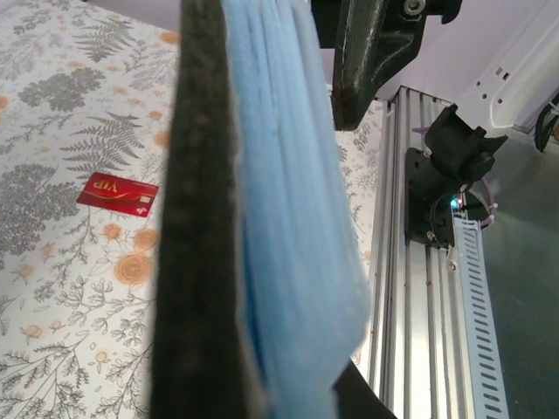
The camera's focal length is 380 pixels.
Question: the surface at (147, 208) or the surface at (531, 211) nearer to camera
Answer: the surface at (147, 208)

Question: I'd like the distance from the camera to the surface at (455, 387).
Answer: 40.5 centimetres

Question: Along the viewing direction, how far away is the surface at (393, 241)?
Answer: 52.3 centimetres

Question: Tell me: the surface at (309, 265) or the surface at (376, 228), which is nearer the camera?
Answer: the surface at (309, 265)

Question: Estimate depth: the surface at (35, 165).
Answer: 46.5 centimetres

